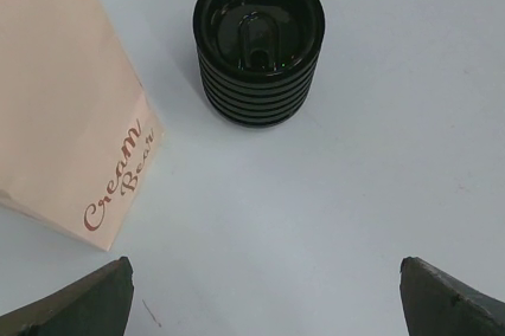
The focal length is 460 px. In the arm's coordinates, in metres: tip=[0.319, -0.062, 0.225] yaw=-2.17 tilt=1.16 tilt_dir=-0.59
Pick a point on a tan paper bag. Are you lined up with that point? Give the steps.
Tan paper bag: pixel (17, 102)
Where the gripper would land if lowered straight down: (277, 316)
Gap right in the picture ~ -0.113 m
Gap up in the picture ~ 0.085 m
Picture right, in the arm's axes = (cos(yaw), sin(yaw)) = (cos(-2.17), sin(-2.17)) = (-0.564, -0.826)
Picture up, in the arm's axes = (-sin(yaw), cos(yaw)) = (0.826, -0.564)
Move = gap right * picture right + gap up * picture up = -0.113 * (-0.564, -0.826) + 0.085 * (0.826, -0.564) = (0.134, 0.045) m
New position = tip + move = (0.319, -0.062) + (0.134, 0.045) = (0.453, -0.017) m
Distance to move = sqrt(0.134**2 + 0.045**2) = 0.141 m
Lined up (within 0.02 m)? 0.141 >= 0.02, so no
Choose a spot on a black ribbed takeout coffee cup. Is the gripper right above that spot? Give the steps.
Black ribbed takeout coffee cup: pixel (259, 24)
Where the gripper would land if lowered straight down: (277, 316)
Gap right in the picture ~ -0.009 m
Gap up in the picture ~ 0.201 m
Picture right, in the arm's axes = (cos(yaw), sin(yaw)) = (cos(-2.17), sin(-2.17)) = (-0.564, -0.826)
Picture up, in the arm's axes = (-sin(yaw), cos(yaw)) = (0.826, -0.564)
Move = gap right * picture right + gap up * picture up = -0.009 * (-0.564, -0.826) + 0.201 * (0.826, -0.564) = (0.171, -0.106) m
New position = tip + move = (0.319, -0.062) + (0.171, -0.106) = (0.490, -0.168) m
Distance to move = sqrt(0.171**2 + (-0.106)**2) = 0.201 m
Lined up (within 0.02 m)? 0.201 >= 0.02, so no
